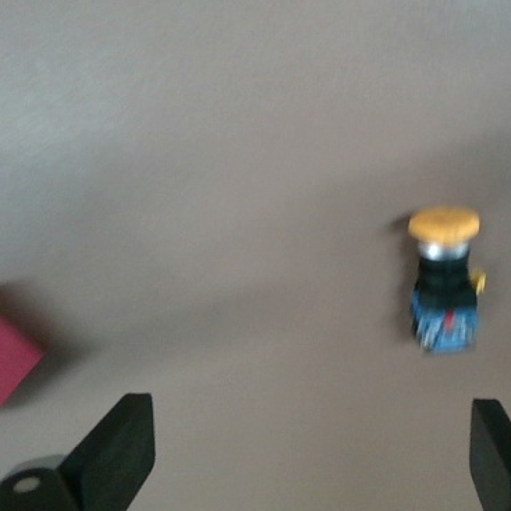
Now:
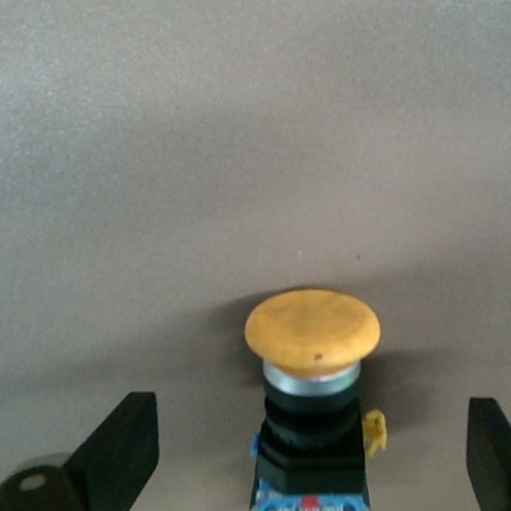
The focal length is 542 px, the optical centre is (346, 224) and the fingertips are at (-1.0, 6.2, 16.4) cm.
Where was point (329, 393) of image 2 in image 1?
[454, 259]
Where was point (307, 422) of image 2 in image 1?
[443, 273]
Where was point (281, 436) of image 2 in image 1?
[431, 281]
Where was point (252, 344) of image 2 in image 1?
[411, 234]
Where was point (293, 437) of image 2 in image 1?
[437, 281]
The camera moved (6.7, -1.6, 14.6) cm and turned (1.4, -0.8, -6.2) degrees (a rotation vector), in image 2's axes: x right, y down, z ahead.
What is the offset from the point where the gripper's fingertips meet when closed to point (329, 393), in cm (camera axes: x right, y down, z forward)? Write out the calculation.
Match in image 1: (454, 259)
Lens distortion: small
Corrected for the turn = (454, 259) rotated by (-1.4, 0.8, 6.2) degrees = (457, 284)
Parallax in x = 457 − 329 = 128 px
Pixels from centre = 457 − 346 = 111 px
Depth = (focal length × move right − pixels from centre × move ahead) ÷ parallax = (542 × 6.7 − 111 × 14.6) ÷ 128 = (3631.4 − 1620.6) ÷ 128 = 2010.8 ÷ 128 = 15.7 cm
Right of the camera = (x − centre x) × depth ÷ focal length = (329 − 346) × 15.7 ÷ 542 = -0.5 cm
Down from the camera = (y − centre y) × depth ÷ focal length = (393 − 224) × 15.7 ÷ 542 = 4.9 cm
From the fingertips = (right, down, depth) − fingertips = (-0.5, 4.9, 15.7) − (-1.0, 6.2, 16.4) = (0.5, -1.3, -0.7) cm
Would the fingertips close on that exact spot? maybe
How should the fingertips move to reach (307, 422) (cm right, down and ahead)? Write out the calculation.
Match in image 1: (443, 273)
Lens distortion: small
Corrected for the turn = (443, 273) rotated by (-1.4, 0.8, 6.2) degrees = (444, 297)
Parallax in x = 444 − 307 = 137 px
Pixels from centre = 444 − 346 = 98 px
Depth = (focal length × move right − pixels from centre × move ahead) ÷ parallax = (542 × 6.7 − 98 × 14.6) ÷ 137 = (3631.4 − 1430.8) ÷ 137 = 2200.6 ÷ 137 = 16.1 cm
Right of the camera = (x − centre x) × depth ÷ focal length = (307 − 346) × 16.1 ÷ 542 = -1.2 cm
Down from the camera = (y − centre y) × depth ÷ focal length = (422 − 224) × 16.1 ÷ 542 = 5.9 cm
From the fingertips = (right, down, depth) − fingertips = (-1.2, 5.9, 16.1) − (-1.0, 6.2, 16.4) = (-0.2, -0.3, -0.3) cm
Would the fingertips close on that exact spot? yes
